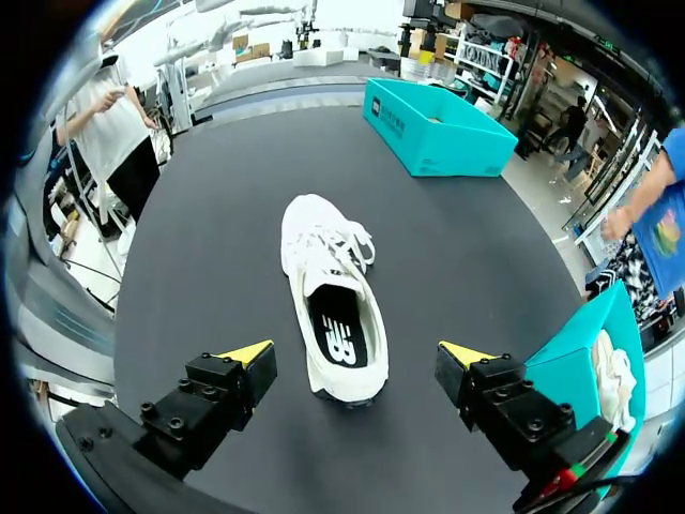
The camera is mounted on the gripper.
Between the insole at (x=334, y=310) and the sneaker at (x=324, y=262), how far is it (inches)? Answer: ~3 in
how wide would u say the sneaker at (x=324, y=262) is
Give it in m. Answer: ~0.07 m
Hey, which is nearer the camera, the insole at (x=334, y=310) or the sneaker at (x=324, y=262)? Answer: The sneaker
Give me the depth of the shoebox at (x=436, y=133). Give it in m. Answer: ~0.36 m
